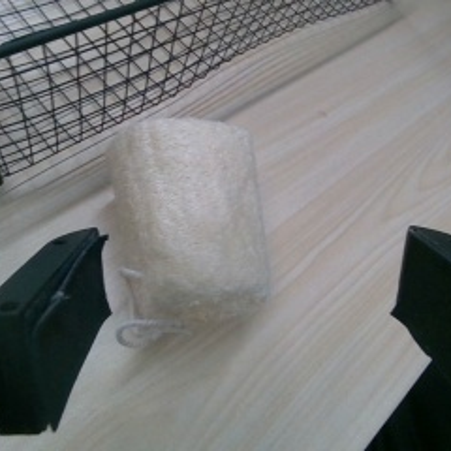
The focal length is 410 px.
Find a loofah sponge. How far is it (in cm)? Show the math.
Pixel: (183, 168)
Endpoints: (182, 119), (195, 324)
Size in the image = √((195 − 182)² + (324 − 119)²) = 205 px
Physical size ≈ 8.1 cm
Distance = focal length × physical size ÷ size in the image = 410 × 8.1 ÷ 205 = 16.2 cm
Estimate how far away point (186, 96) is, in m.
0.254
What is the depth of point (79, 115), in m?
0.228
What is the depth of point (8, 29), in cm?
23.8
